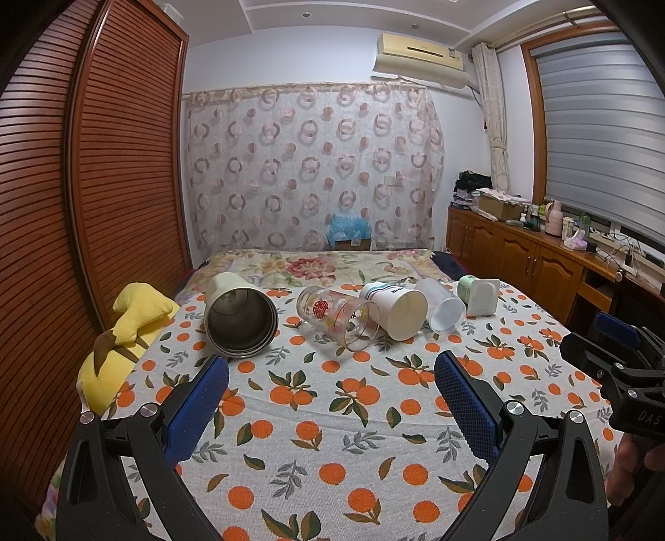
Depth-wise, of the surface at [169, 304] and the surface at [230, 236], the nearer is the surface at [169, 304].
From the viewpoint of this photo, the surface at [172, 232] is 1.09 meters away.
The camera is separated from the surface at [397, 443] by 0.19 meters.
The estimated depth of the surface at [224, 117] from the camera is 1.73 meters.
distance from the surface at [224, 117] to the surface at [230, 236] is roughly 1.11 meters
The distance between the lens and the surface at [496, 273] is 1.58 meters.
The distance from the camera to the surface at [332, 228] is 2.21 meters.
